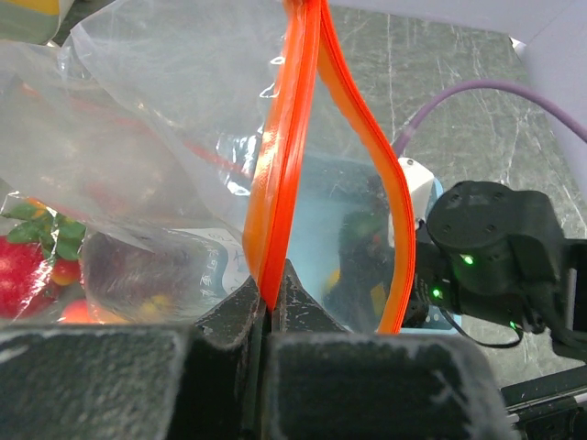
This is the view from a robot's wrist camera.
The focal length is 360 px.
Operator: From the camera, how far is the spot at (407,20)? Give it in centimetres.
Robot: Approximately 73.2 centimetres
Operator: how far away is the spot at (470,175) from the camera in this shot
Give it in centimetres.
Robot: Approximately 62.5 centimetres
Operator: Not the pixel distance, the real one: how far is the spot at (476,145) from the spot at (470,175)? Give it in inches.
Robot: Approximately 2.9 inches
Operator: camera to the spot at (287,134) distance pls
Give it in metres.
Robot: Approximately 0.110 metres
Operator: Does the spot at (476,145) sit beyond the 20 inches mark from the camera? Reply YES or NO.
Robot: YES
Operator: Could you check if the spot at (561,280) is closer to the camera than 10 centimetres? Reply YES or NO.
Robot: NO
